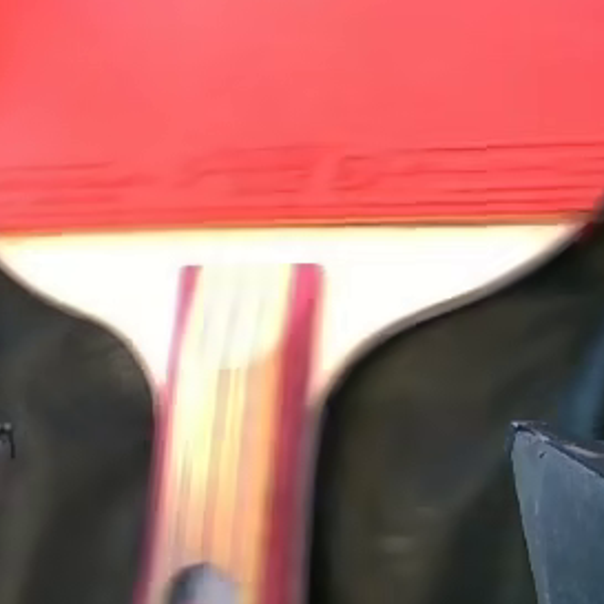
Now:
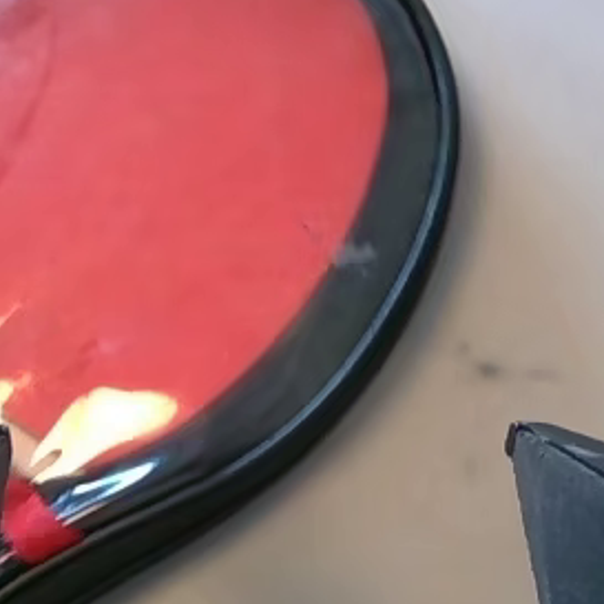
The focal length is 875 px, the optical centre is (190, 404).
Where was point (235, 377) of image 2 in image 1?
hidden
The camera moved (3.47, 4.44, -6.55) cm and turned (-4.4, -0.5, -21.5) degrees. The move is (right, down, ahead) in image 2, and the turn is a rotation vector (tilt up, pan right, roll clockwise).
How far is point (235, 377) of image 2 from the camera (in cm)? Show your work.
Same point in image 1: hidden, so can't triangulate
Estimated depth ≈ 19.9 cm
